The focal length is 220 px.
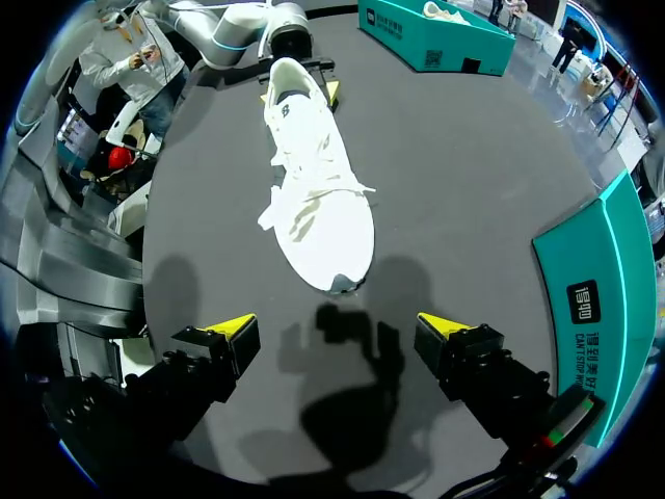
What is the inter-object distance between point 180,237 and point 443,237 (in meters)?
0.377

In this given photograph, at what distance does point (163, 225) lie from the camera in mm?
297

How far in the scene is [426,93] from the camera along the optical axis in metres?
0.324

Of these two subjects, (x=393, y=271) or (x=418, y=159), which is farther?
(x=418, y=159)

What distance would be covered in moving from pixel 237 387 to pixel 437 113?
50.9 cm

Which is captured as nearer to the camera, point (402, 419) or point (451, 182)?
point (402, 419)

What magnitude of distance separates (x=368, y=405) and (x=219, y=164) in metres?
0.408

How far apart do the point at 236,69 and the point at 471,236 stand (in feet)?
2.286

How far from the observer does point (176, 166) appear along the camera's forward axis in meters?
0.337

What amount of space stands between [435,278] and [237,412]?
30.3 centimetres

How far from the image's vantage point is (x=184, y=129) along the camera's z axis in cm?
37.6

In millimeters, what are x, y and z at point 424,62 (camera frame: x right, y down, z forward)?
(182, -369, 323)

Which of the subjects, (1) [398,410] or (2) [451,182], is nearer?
(1) [398,410]

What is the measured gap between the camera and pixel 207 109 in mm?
386

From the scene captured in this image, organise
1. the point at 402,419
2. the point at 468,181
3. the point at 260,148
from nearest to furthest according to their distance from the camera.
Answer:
the point at 402,419 → the point at 468,181 → the point at 260,148

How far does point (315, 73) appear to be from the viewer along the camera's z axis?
295 millimetres

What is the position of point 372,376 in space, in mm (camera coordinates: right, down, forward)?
(38, 149, 204)

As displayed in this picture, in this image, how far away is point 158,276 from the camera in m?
0.268

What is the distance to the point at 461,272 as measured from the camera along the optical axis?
227 millimetres

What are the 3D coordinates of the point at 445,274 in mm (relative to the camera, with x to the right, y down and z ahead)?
(124, 41, 229)

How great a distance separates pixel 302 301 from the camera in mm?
238

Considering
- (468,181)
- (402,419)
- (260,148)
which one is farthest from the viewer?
(260,148)

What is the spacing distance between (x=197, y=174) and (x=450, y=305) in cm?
43.0
